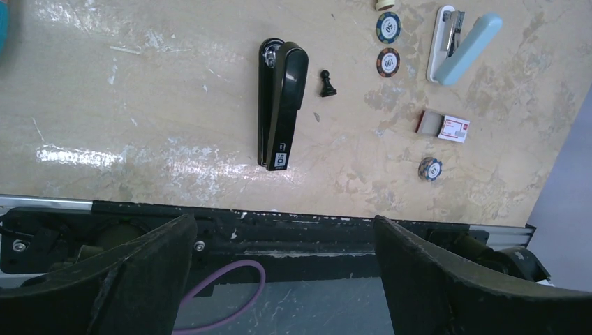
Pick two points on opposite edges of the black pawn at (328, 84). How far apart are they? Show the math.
Actual size ≈ 3.2 cm
Opposite edges: (328, 71), (328, 95)
Size in the image = 95 − 71 = 24 px
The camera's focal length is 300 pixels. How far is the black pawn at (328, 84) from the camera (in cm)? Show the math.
Distance = focal length × actual size ÷ size in the image = 300 × 3.2 ÷ 24 = 40.0 cm
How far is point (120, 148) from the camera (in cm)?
31.5
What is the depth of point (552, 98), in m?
0.626
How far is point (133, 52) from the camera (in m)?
0.293
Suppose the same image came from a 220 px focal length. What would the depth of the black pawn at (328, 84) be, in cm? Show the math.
Distance = focal length × actual size ÷ size in the image = 220 × 3.2 ÷ 24 = 29.3 cm
